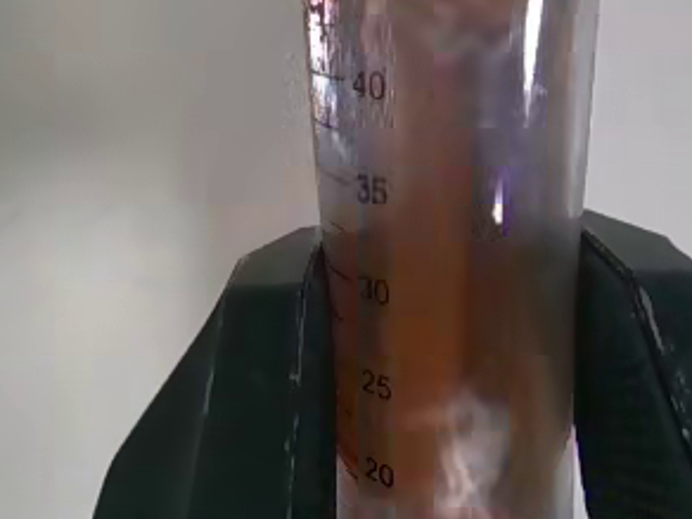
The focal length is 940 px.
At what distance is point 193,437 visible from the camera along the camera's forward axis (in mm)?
67

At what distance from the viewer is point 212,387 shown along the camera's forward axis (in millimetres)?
70

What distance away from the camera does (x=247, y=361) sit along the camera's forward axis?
72mm

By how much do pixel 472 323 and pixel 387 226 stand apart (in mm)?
11

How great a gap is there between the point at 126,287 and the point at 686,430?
0.330 ft

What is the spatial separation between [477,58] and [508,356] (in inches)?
1.04

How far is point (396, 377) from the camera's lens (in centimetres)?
8.5

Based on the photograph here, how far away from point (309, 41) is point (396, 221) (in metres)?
0.018

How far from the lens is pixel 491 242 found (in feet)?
0.259

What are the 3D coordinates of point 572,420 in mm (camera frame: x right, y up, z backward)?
(22, -15, -91)

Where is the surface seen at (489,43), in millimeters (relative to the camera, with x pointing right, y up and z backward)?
(11, 17, -73)

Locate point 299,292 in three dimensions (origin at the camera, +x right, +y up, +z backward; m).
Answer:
(-0.004, -0.003, -0.079)

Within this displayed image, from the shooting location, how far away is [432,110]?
75mm

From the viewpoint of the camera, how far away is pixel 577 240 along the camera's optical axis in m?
0.085

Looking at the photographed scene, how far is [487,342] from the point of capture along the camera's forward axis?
0.082 metres

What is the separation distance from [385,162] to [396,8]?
1.3cm

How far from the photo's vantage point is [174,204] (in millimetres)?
144
